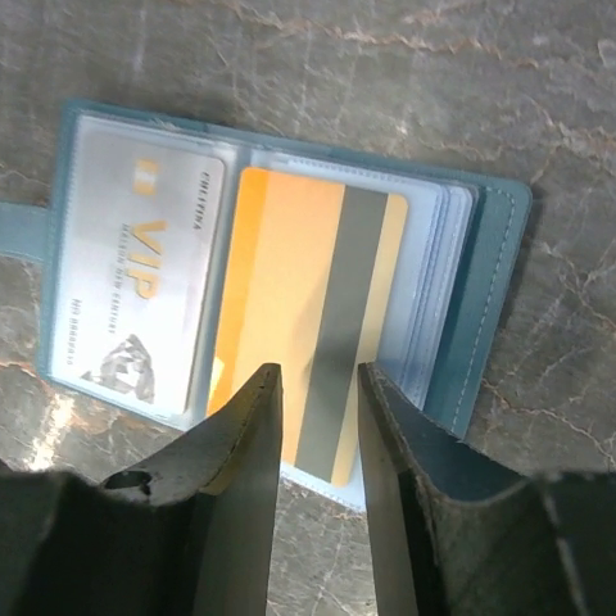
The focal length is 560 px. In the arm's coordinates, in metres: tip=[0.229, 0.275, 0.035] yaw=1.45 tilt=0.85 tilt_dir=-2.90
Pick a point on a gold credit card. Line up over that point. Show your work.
Gold credit card: pixel (317, 227)
Spot straight below the gripper: (339, 363)
Offset right in the image ≈ -0.006 m
Offset up in the image ≈ 0.040 m
Image right, in the arm's axes = (cos(yaw), sin(yaw)) = (cos(1.45), sin(1.45)) = (0.121, 0.993)
Image up, in the arm's axes = (-sin(yaw), cos(yaw)) = (-0.993, 0.121)
Move = offset right · image right + offset up · image up = -0.006 · (0.121, 0.993) + 0.040 · (-0.993, 0.121) = (-0.040, -0.001) m
Target = tip + move = (0.229, 0.275) + (-0.040, -0.001) = (0.189, 0.274) m
Length of the move = √((-0.040)² + (-0.001)²) = 0.040 m
Lined up before the move (within 0.02 m)? 0.040 ≥ 0.02, so no
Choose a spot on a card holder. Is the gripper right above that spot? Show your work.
Card holder: pixel (366, 270)
Spot straight below the gripper: (339, 363)
Offset right in the image ≈ 0.009 m
Offset up in the image ≈ 0.027 m
Image right, in the arm's axes = (cos(yaw), sin(yaw)) = (cos(1.45), sin(1.45)) = (0.121, 0.993)
Image up, in the arm's axes = (-sin(yaw), cos(yaw)) = (-0.993, 0.121)
Move = offset right · image right + offset up · image up = 0.009 · (0.121, 0.993) + 0.027 · (-0.993, 0.121) = (-0.026, 0.012) m
Target = tip + move = (0.229, 0.275) + (-0.026, 0.012) = (0.203, 0.287) m
Length of the move = √((-0.026)² + 0.012²) = 0.029 m
Lined up (within 0.02 m)? 0.029 ≥ 0.02, so no
